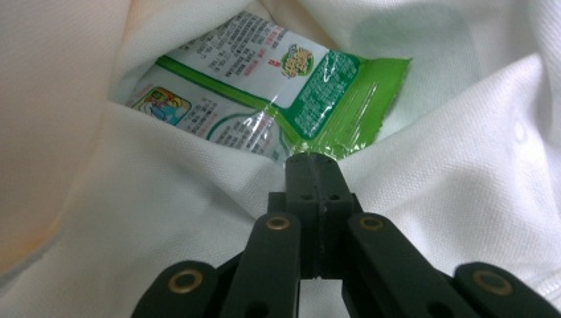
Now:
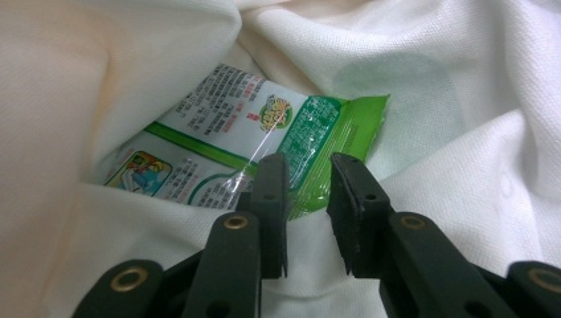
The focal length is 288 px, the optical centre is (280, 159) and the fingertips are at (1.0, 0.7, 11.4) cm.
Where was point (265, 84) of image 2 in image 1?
[287, 33]
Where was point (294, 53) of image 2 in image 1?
[314, 6]
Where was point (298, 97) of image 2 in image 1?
[320, 48]
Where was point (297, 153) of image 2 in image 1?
[315, 103]
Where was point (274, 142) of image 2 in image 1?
[294, 89]
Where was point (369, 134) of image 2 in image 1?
[389, 93]
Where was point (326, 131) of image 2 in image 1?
[344, 87]
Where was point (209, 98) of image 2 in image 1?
[231, 43]
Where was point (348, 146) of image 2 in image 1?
[367, 103]
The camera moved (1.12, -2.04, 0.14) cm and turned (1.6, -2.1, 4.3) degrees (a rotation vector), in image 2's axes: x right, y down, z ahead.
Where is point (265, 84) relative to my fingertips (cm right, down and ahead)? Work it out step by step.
In image 1: (287, 33)
Lens distortion: small
Without the rotation = (287, 33) rotated by (-1.6, 2.1, -4.3) degrees = (288, 42)
Parallax in y = 42 − 84 = -42 px
Pixels from centre = 42 − 159 = -117 px
Depth = (focal length × move down − pixels from centre × move ahead) ÷ parallax = (288 × (-2.04) − (-117) × 0.14) ÷ (-42) = (-587.52 − (-16.38)) ÷ (-42) = -571.14 ÷ (-42) = 13.6 cm
Right of the camera = (x − centre x) × depth ÷ focal length = (265 − 280) × 13.6 ÷ 288 = -0.7 cm
Down from the camera = (y − centre y) × depth ÷ focal length = (84 − 159) × 13.6 ÷ 288 = -3.5 cm
Offset = (right, down, depth) − fingertips = (-0.7, -3.5, 13.6) − (1.0, 0.7, 11.4) = (-1.7, -4.2, 2.2) cm
If I closed now, would that point be between the fingertips? no
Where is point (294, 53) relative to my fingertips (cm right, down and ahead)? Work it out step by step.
In image 1: (314, 6)
Lens distortion: small
Without the rotation = (314, 6) rotated by (-1.6, 2.1, -4.3) degrees = (313, 13)
Parallax in y = 13 − 53 = -40 px
Pixels from centre = 13 − 159 = -146 px
Depth = (focal length × move down − pixels from centre × move ahead) ÷ parallax = (288 × (-2.04) − (-146) × 0.14) ÷ (-40) = (-587.52 − (-20.44)) ÷ (-40) = -567.08 ÷ (-40) = 14.2 cm
Right of the camera = (x − centre x) × depth ÷ focal length = (294 − 280) × 14.2 ÷ 288 = 0.7 cm
Down from the camera = (y − centre y) × depth ÷ focal length = (53 − 159) × 14.2 ÷ 288 = -5.2 cm
Offset = (right, down, depth) − fingertips = (0.7, -5.2, 14.2) − (1.0, 0.7, 11.4) = (-0.3, -5.9, 2.8) cm
If I closed now, would that point be between the fingertips? no
